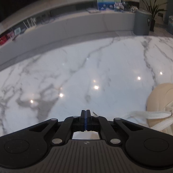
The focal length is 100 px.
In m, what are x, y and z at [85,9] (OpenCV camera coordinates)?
(-0.015, -1.236, 1.250)

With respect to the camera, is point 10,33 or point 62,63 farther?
point 10,33

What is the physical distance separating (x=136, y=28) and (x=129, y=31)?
0.154 m

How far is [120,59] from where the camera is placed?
1.055 ft

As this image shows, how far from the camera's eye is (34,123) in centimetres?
22.7

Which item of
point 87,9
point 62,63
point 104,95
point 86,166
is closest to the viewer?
point 86,166

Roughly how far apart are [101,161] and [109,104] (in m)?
0.200

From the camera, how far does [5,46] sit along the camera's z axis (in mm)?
1129

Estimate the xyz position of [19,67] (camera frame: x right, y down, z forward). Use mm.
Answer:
(-318, -91, 387)

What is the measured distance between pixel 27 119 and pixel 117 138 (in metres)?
0.264

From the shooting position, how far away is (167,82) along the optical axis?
0.804ft

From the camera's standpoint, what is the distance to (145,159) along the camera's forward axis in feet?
0.119

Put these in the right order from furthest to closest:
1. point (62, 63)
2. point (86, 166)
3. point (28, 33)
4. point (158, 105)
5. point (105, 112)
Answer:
point (28, 33), point (62, 63), point (105, 112), point (158, 105), point (86, 166)

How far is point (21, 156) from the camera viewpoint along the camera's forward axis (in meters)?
0.036

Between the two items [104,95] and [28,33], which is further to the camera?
[28,33]

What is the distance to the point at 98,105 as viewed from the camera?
0.238 metres

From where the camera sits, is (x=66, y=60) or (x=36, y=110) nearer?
(x=36, y=110)

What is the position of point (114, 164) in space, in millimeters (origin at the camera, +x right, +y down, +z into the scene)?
(15, 40, 38)

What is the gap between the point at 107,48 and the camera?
0.366 m

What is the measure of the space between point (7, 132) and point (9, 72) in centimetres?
30.8

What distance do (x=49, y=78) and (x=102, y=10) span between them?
1456 millimetres

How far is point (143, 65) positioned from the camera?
0.973ft

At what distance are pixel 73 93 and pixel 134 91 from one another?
164 millimetres
